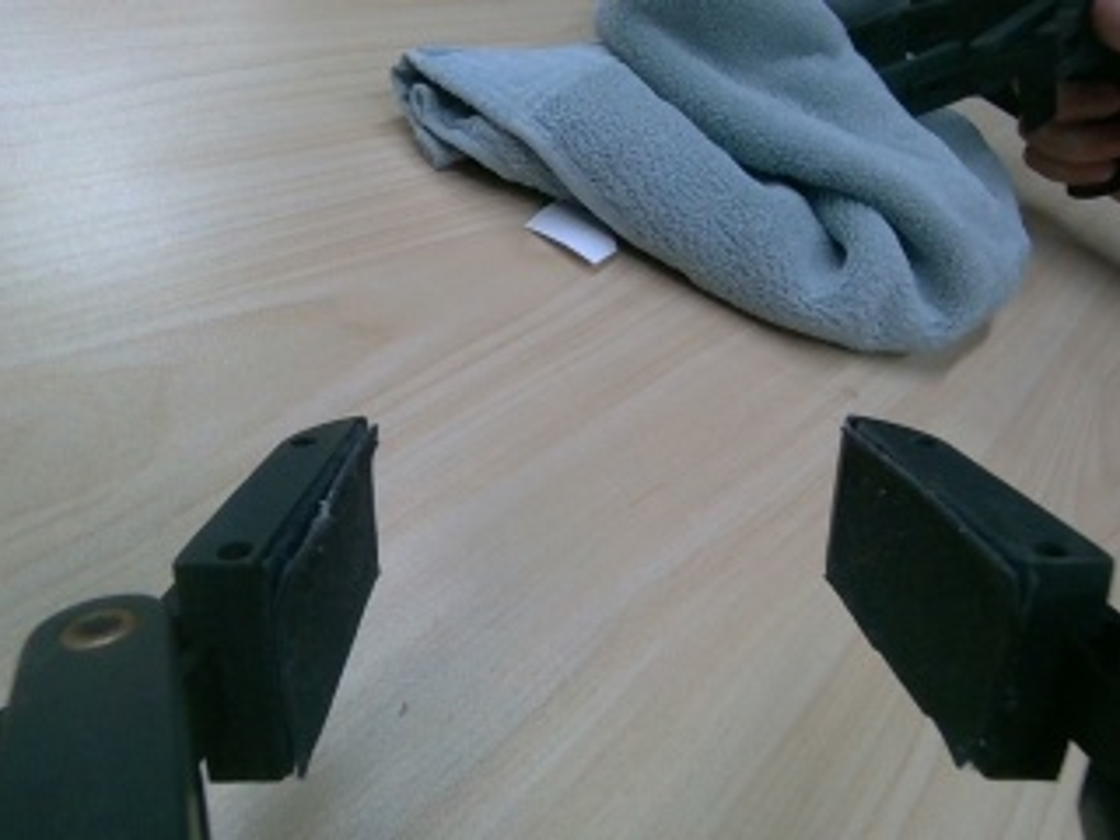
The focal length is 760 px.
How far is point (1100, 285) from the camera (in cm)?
38.1
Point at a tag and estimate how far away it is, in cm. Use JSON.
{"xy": [572, 229], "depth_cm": 26.1}
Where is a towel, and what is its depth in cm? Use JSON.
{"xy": [768, 159], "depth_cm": 26.3}
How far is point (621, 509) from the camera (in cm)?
19.0
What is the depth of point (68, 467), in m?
0.152
